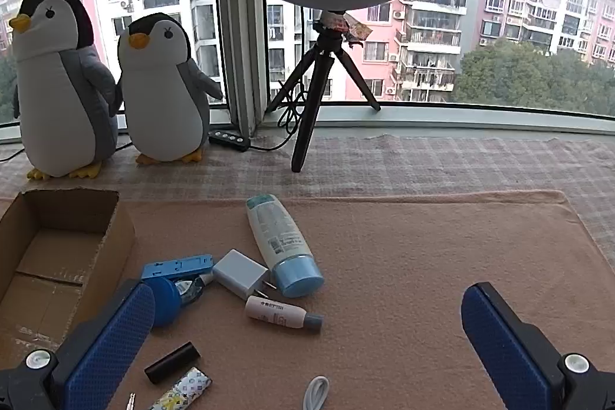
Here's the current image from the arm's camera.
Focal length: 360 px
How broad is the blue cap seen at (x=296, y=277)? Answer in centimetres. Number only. 4.3
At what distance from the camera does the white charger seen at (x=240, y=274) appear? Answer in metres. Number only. 0.332
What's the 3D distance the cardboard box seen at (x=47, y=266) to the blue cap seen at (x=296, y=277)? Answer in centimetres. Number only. 29.8
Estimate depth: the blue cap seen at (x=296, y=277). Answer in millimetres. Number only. 324
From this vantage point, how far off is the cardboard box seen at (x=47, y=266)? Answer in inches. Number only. 13.4
